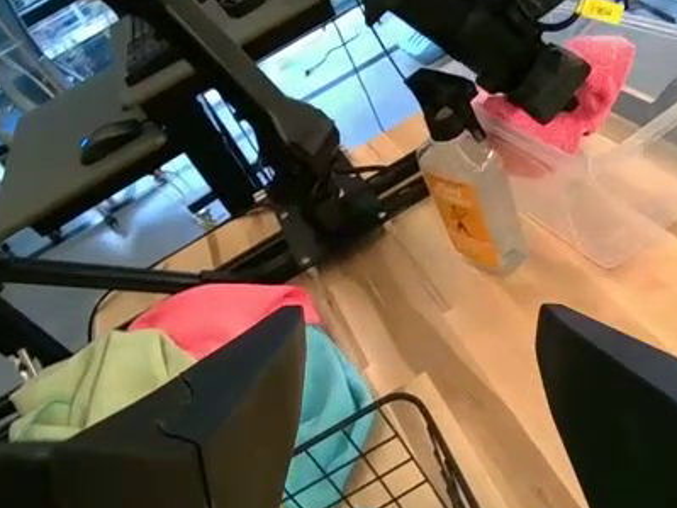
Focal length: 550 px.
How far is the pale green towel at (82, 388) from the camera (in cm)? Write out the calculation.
Actual span ~ 17.3 cm
Endpoints: (8, 432), (168, 339)
Span in pixels = sqrt((168 - 8)**2 + (432 - 339)**2) = 185 px
Depth = focal length * actual span / span in pixels = 550 * 17.3 / 185 = 51.4 cm
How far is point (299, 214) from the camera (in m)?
0.717
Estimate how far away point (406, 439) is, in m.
0.479
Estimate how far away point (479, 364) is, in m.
0.504
